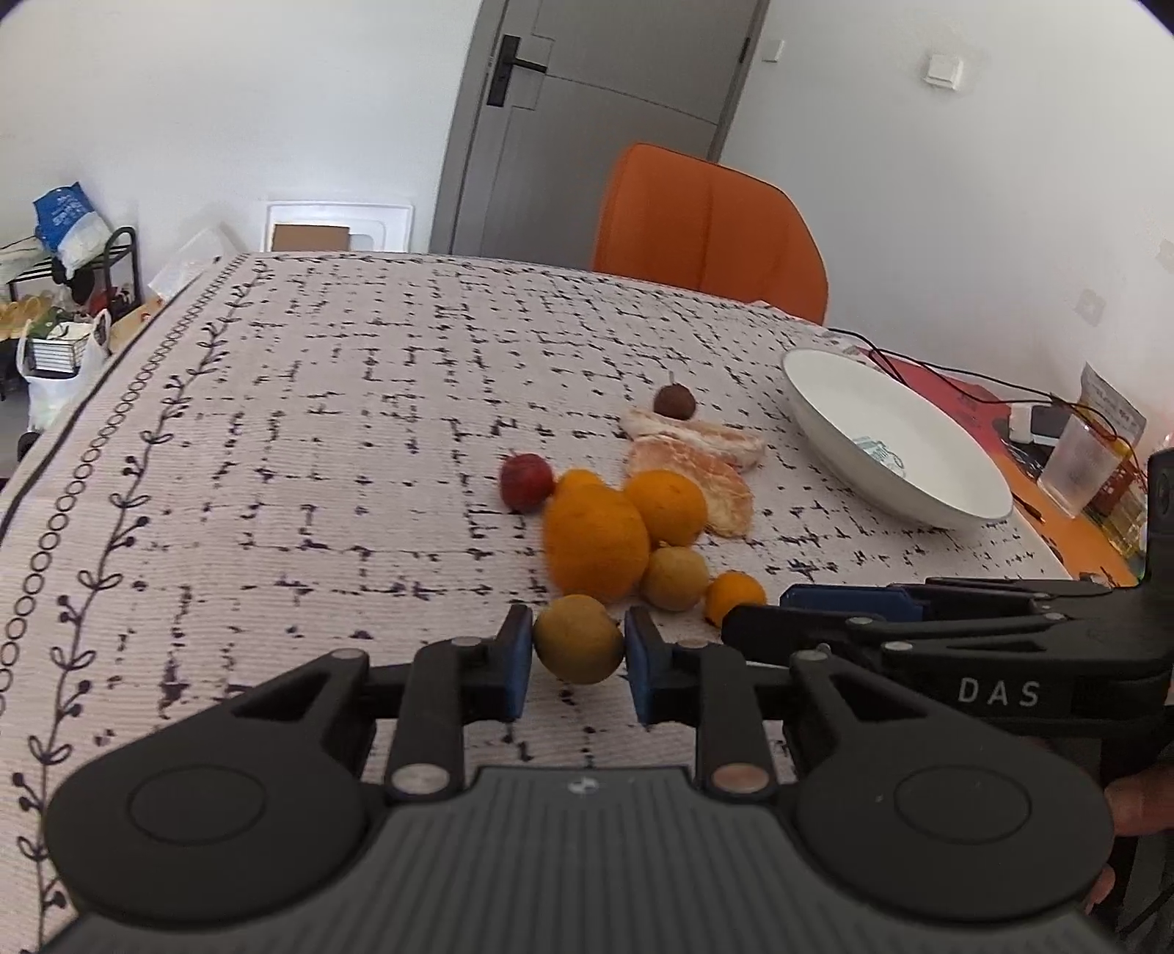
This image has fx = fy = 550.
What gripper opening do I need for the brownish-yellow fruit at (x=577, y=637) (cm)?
2.3 cm.

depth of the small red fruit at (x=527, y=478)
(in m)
0.227 m.

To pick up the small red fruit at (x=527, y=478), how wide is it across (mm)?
23 mm.

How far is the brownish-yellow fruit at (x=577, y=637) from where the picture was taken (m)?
0.144 m.

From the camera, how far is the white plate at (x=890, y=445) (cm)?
39.1 cm.

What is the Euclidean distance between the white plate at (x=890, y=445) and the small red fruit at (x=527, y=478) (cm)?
31.9 cm.

